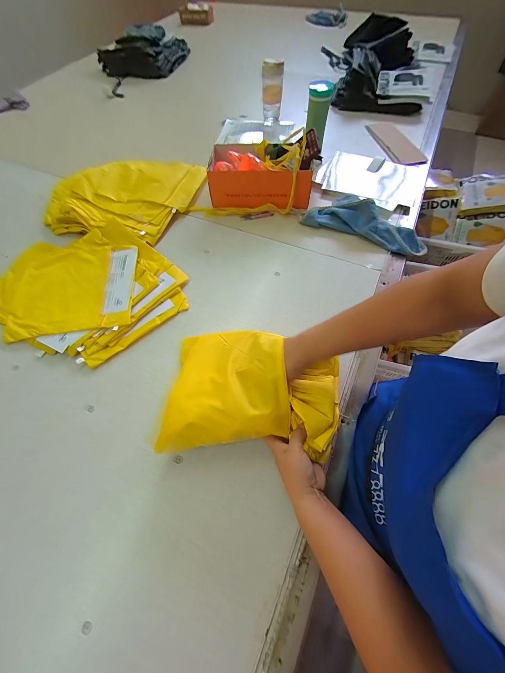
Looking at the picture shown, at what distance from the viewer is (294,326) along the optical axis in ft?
1.967

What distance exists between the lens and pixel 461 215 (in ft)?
4.775

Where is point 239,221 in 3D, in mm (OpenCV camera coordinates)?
(-39, -359, 781)

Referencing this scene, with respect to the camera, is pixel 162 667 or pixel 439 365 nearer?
pixel 439 365

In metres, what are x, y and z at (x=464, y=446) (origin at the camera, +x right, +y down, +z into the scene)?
(0.148, 0.077, 0.175)

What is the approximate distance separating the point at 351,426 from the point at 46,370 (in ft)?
2.186

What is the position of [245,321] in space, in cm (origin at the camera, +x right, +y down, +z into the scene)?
(-1.7, -3.5, 60.8)

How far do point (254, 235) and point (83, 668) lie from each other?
0.901m

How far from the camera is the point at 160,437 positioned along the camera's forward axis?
41.8 centimetres

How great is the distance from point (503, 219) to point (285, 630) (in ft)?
6.741

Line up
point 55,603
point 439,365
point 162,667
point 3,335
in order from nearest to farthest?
point 439,365, point 162,667, point 55,603, point 3,335

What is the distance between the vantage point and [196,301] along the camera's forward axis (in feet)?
2.074

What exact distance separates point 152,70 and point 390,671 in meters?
2.043

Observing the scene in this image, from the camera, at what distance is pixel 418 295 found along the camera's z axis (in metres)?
0.323

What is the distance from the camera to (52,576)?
0.402m

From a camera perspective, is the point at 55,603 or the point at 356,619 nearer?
the point at 356,619

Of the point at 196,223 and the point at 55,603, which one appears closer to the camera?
the point at 55,603

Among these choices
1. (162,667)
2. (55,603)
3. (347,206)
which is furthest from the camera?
(347,206)

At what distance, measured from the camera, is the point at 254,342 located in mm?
469

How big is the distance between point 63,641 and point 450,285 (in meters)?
0.725

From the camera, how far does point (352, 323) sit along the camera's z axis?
36.2 centimetres

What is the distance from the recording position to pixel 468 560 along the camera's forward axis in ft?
0.507

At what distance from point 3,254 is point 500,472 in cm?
113.3
